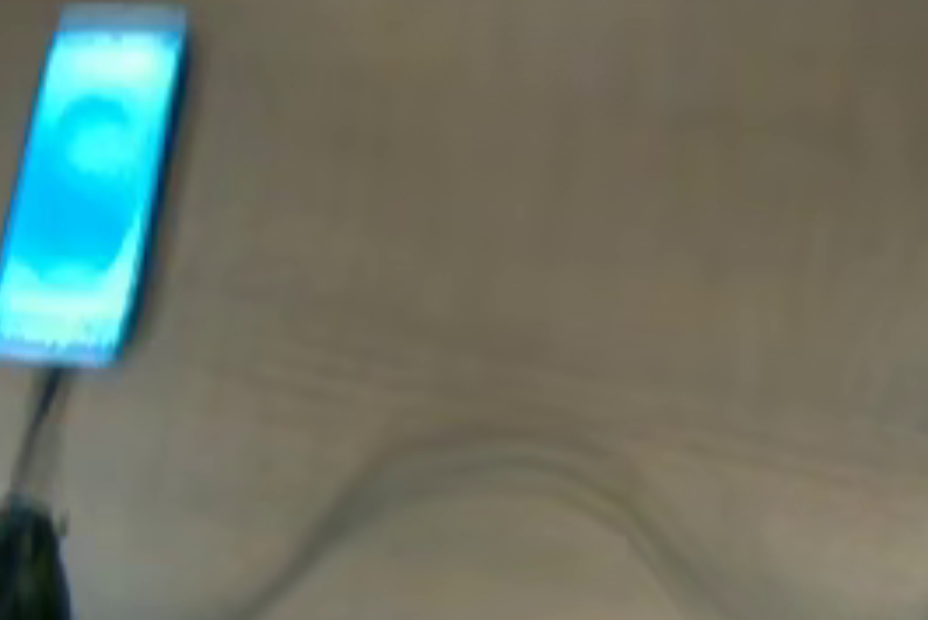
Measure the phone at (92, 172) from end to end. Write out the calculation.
True size ≈ 18.1 cm
Endpoints: (47, 363), (131, 9)
Apparent size = √((131 − 47)² + (363 − 9)²) = 364 px
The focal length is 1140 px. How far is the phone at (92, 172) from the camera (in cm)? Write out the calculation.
Depth = focal length × true size ÷ apparent size = 1140 × 18.1 ÷ 364 = 56.7 cm
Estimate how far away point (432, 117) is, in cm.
54.6
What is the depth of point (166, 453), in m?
0.514
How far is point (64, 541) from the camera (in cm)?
50.8
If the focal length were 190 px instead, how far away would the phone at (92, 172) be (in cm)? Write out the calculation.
Depth = focal length × true size ÷ apparent size = 190 × 18.1 ÷ 364 = 9.4 cm
